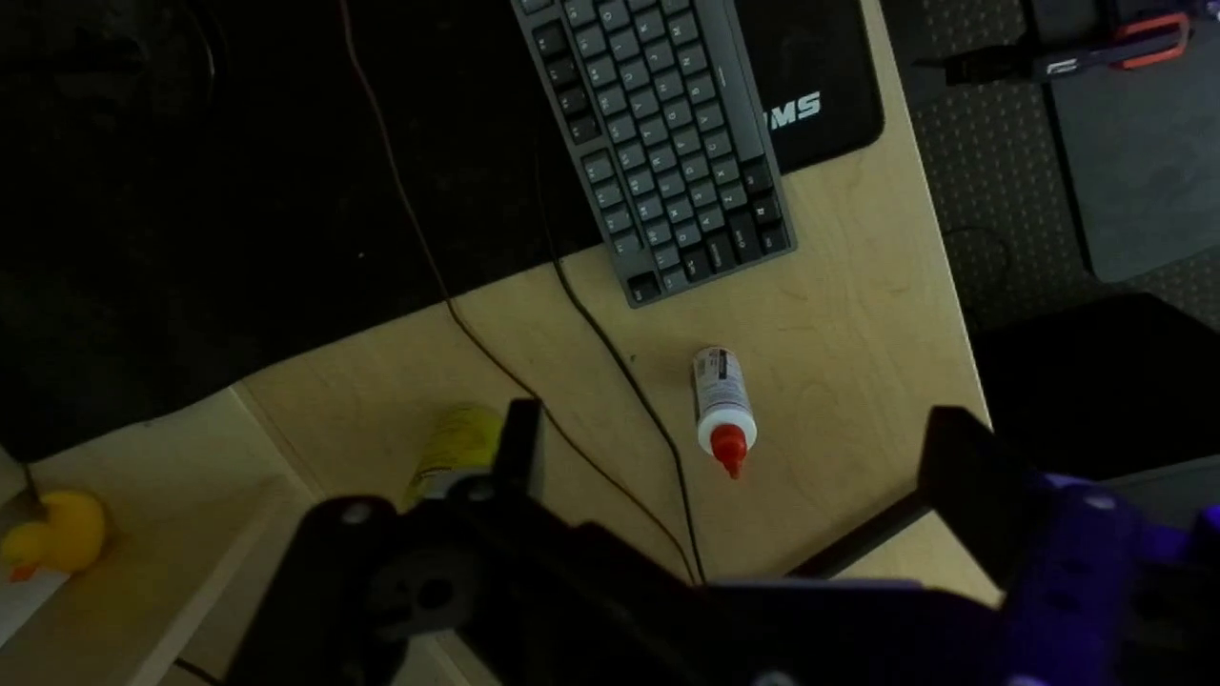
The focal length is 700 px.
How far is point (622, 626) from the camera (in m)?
0.080
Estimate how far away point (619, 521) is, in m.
0.651
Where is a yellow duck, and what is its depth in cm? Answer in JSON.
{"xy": [71, 529], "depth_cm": 63.1}
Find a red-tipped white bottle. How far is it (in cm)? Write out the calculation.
Location: (721, 387)
Edges: (696, 414), (752, 410)
Size in the image = sqrt((752 - 696)^2 + (414 - 410)^2) = 56 px
True size ≈ 3.9 cm
Depth = focal length * true size / size in the image = 700 * 3.9 / 56 = 48.8 cm
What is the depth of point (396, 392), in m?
0.601
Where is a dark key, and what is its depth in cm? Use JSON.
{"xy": [644, 287], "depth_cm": 50.7}
